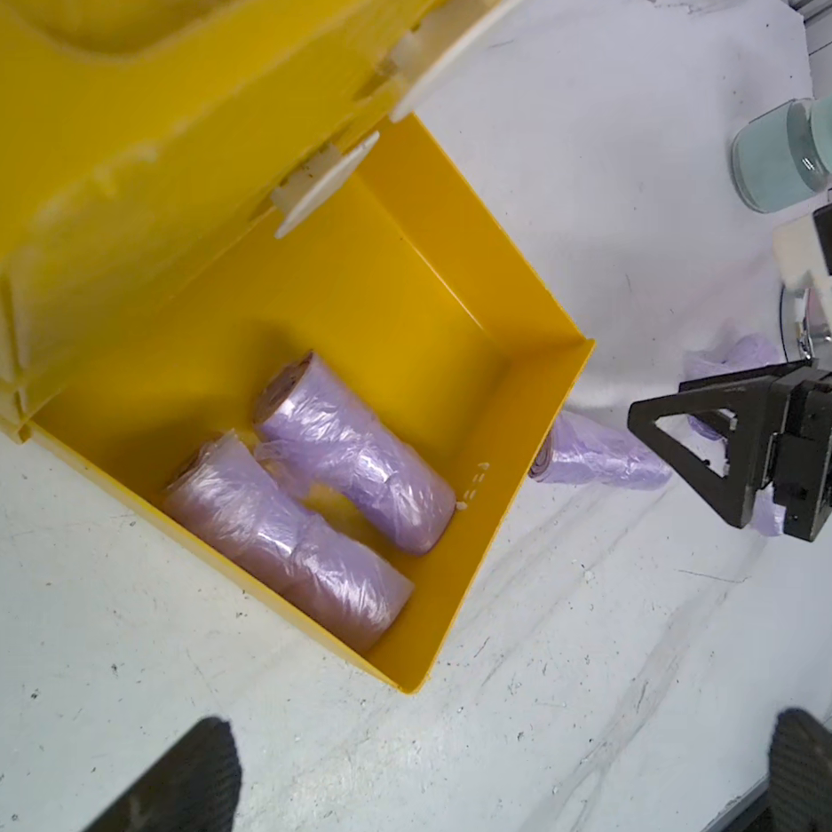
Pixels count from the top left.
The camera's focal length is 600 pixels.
Q1. Measure the yellow plastic drawer at (7, 78) to the lilac roll at (225, 500), straight line. In cm, please. Digits only.
A1. 19.6

Q2. As seen in the photo, which lies farther from the camera: the lilac roll at (225, 500) or the yellow plastic drawer at (7, 78)?
A2. lilac roll

Q3. how big is the lilac roll at (225, 500) lengthwise
In cm, please. Digits only.
A3. 10.3

